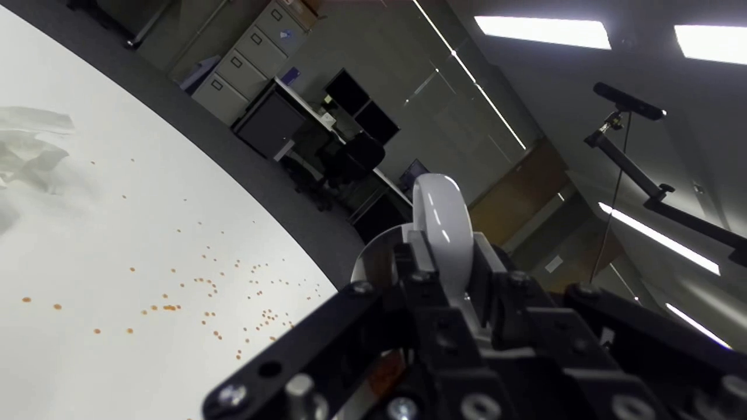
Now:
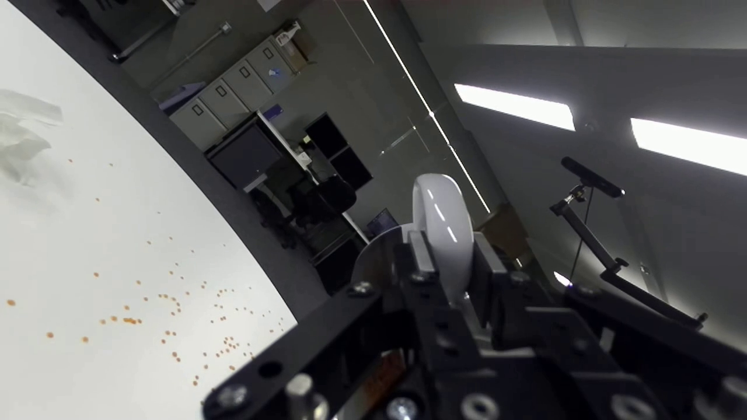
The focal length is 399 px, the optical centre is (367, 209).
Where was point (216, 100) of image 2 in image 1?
[233, 72]
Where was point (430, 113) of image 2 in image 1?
[452, 52]
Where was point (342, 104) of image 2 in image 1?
[359, 56]
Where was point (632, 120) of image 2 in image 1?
[677, 27]
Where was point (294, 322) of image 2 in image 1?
[331, 286]
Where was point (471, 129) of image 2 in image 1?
[497, 64]
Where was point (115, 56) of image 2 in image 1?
[130, 42]
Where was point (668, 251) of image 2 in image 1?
[724, 167]
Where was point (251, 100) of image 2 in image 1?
[267, 67]
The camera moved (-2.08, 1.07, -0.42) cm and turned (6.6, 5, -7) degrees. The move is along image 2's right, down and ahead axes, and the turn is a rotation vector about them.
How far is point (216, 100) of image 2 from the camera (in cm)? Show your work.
Same point in image 1: (233, 72)
Lens distortion: small
Without the rotation = (233, 72) rotated by (-6.6, -5, 7) degrees = (214, 101)
Parallax in x = 214 - 216 = -2 px, too small to triangulate
Estimated depth ≈ 398.9 cm
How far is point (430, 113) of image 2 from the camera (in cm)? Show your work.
Same point in image 1: (452, 52)
Lens distortion: small
Without the rotation = (452, 52) rotated by (-6.6, -5, 7) degrees = (429, 114)
Parallax in x = 429 - 430 = -1 px, too small to triangulate
Estimated depth ≈ 522.7 cm
